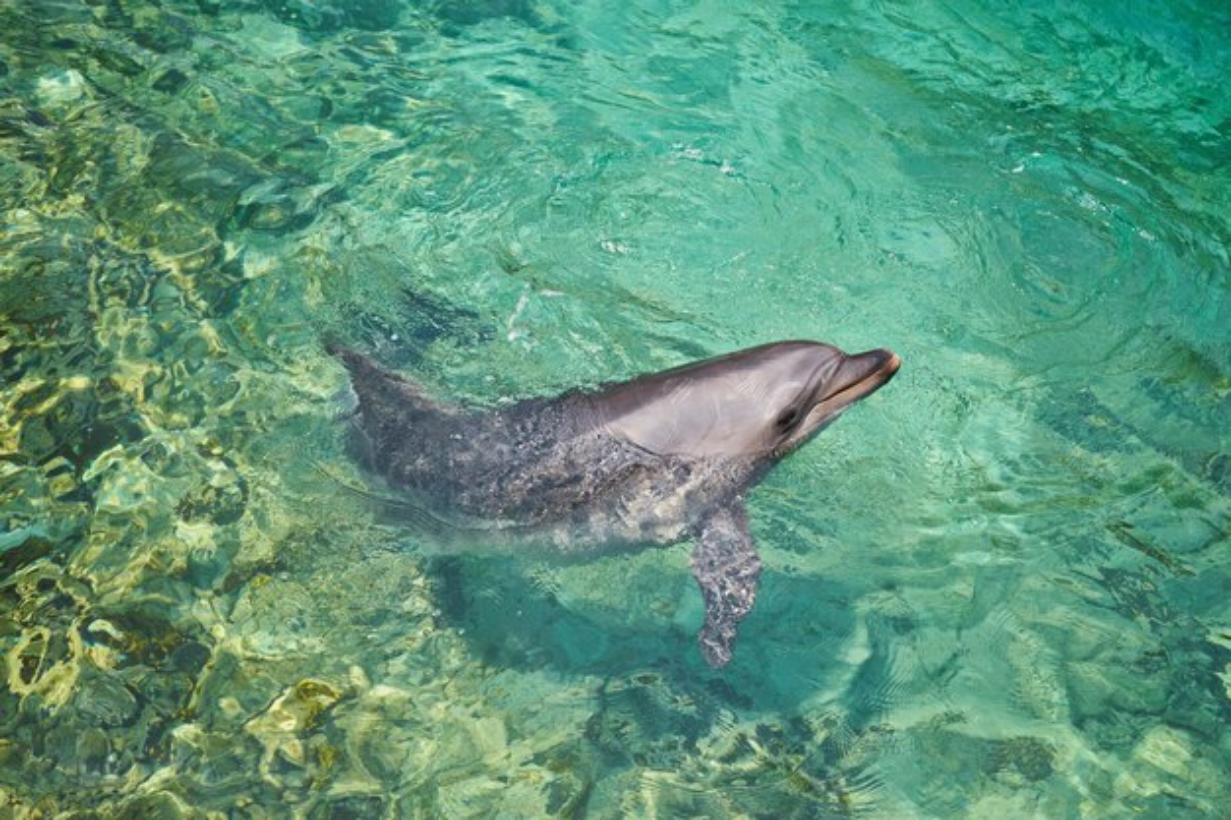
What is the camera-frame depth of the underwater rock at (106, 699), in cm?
523.0
